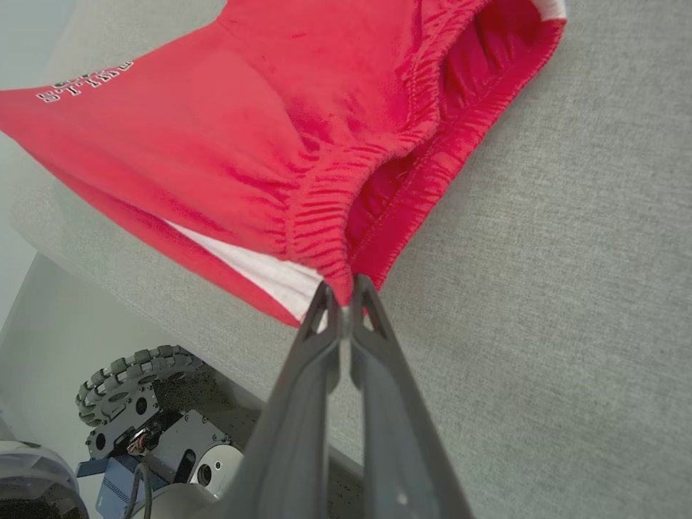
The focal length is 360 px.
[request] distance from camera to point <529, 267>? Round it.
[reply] 17 cm
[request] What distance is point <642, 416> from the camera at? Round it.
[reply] 15 cm
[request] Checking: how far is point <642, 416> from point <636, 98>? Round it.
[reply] 14 cm
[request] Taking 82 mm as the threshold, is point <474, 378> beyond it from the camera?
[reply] yep
